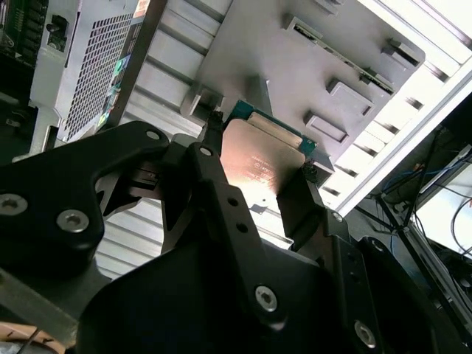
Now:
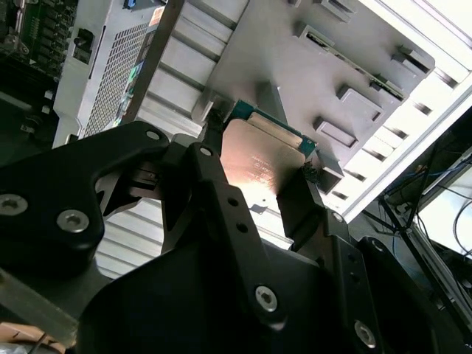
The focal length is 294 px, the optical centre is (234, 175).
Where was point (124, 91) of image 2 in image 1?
[110, 85]
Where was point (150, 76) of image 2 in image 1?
[138, 70]
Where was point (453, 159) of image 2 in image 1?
[450, 158]
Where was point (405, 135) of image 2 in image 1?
[397, 130]
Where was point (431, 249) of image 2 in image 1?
[428, 248]
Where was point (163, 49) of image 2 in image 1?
[150, 42]
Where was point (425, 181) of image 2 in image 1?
[422, 179]
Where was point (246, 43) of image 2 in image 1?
[234, 36]
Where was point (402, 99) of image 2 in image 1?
[392, 92]
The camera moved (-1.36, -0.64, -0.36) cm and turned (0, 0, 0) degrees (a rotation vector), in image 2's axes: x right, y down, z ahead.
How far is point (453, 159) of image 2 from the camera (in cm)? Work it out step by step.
Same point in image 1: (450, 158)
Lens distortion: small
Corrected for the turn = (450, 158) rotated by (0, 0, 0) degrees = (450, 158)
Disparity in x = 450 − 453 = -3 px, too small to triangulate
Estimated depth ≈ 130.4 cm
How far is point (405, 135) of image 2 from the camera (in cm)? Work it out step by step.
Same point in image 1: (397, 130)
Lens distortion: small
Corrected for the turn = (397, 130) rotated by (0, 0, 0) degrees = (397, 130)
Disparity in x = 397 − 405 = -8 px, too small to triangulate
Estimated depth ≈ 39.0 cm
